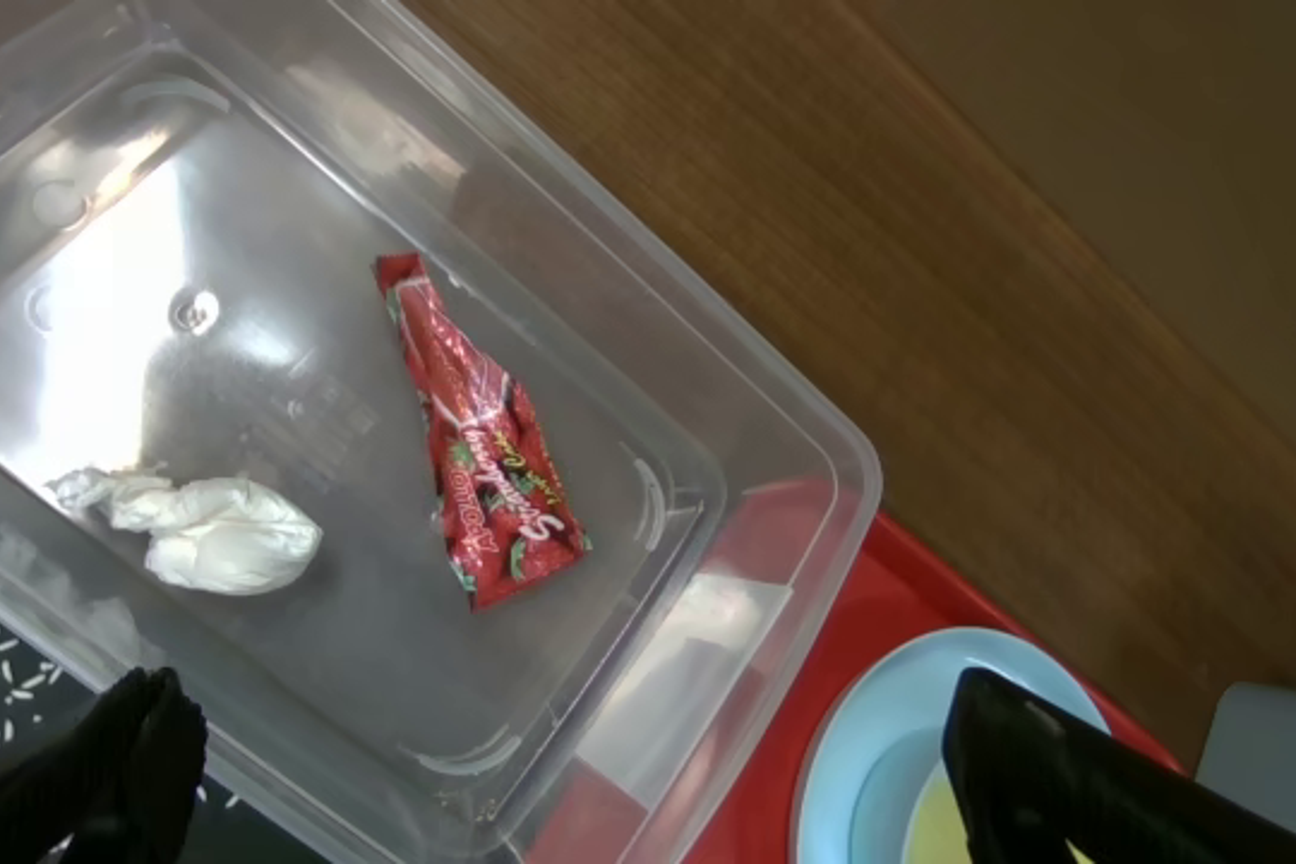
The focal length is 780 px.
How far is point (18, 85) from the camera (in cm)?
28.2
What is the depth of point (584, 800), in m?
0.261
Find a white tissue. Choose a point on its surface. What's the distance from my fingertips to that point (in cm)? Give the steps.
Where the fingertips would meet: at (568, 709), depth ≈ 9.5 cm
White tissue: at (234, 538), depth ≈ 24.7 cm
Forward = object depth − fingertip depth = 24.7 − 9.5 = 15.2 cm
Right of the fingertips ≈ -10.8 cm
Down from the fingertips ≈ 0.0 cm
Distance = √(forward² + right² + down²) = √(15.2² + (-10.8)² + 0.0²) = 18.6 cm
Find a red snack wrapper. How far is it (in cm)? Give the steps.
Pixel: (517, 538)
Edges: (398, 255), (532, 584)
Span in pixels = √((532 − 398)² + (584 − 255)²) = 355 px
Real span ≈ 13.6 cm
Distance from the camera = focal length × real span / span in pixels = 780 × 13.6 / 355 = 29.9 cm
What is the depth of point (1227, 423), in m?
0.464
